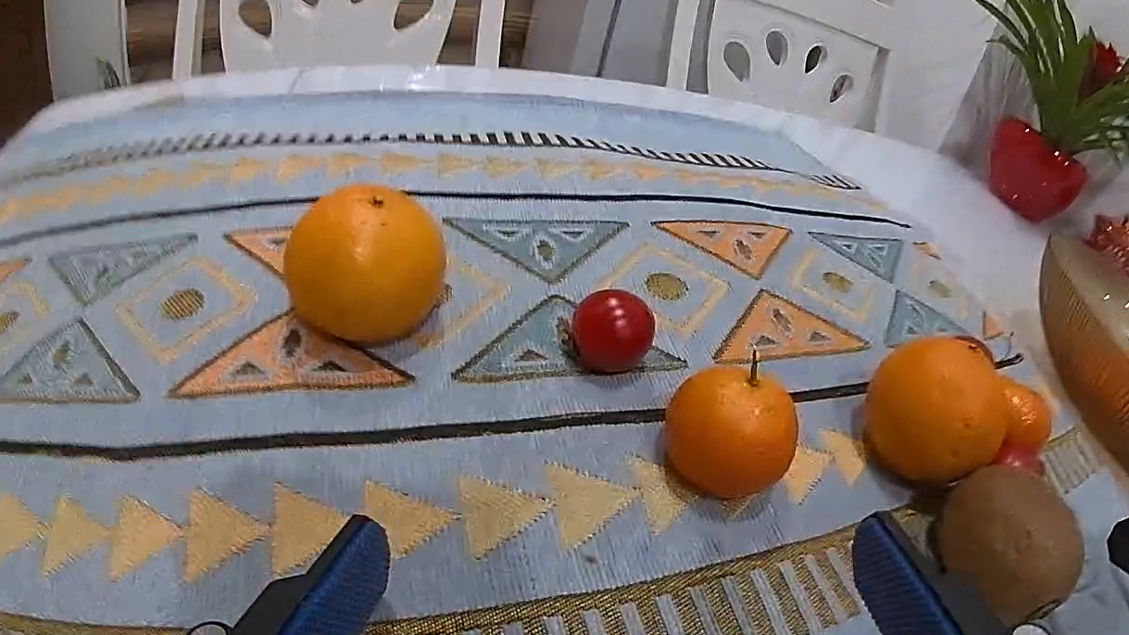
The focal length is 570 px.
I'd like to know the width of the red tomato at (613,329). [cm]
Answer:
2.9 centimeters
Please tell me the depth of the kiwi as seen from the camera. [cm]
Answer:
14.1 centimeters
